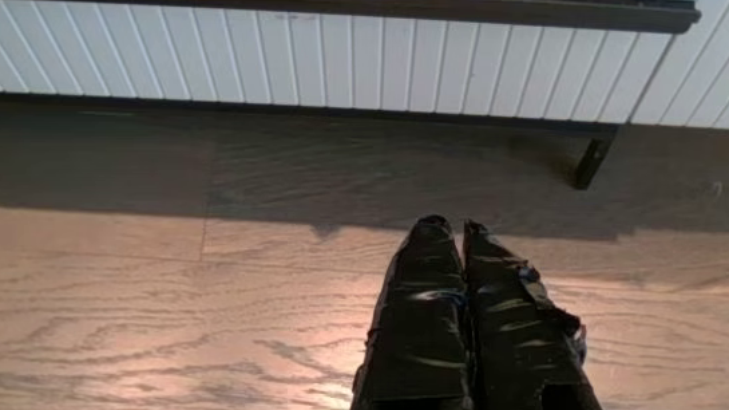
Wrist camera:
(1) How far apart are the spot at (214, 105) and the spot at (649, 87) in real space, point to point? No need to be exact.
Solution: 390 mm
(2) What's the 3D distance the spot at (458, 201) to the spot at (36, 105)? No need to be exact.
Solution: 397 mm
(3) Estimate depth: the spot at (214, 105). No need to be exact.
Solution: 812 mm
(4) Depth of the spot at (221, 283) minus depth of the spot at (709, 50)? No need to be exact.
Solution: 160 mm
(5) Quick one: depth of the spot at (36, 105)? No need to be exact.
Solution: 814 mm
(6) How far does the spot at (709, 50) sit from the spot at (221, 283)? No need to be exact.
Solution: 422 mm
(7) For this image, determine the depth of the spot at (649, 87). No need to be exact.
Solution: 618 mm
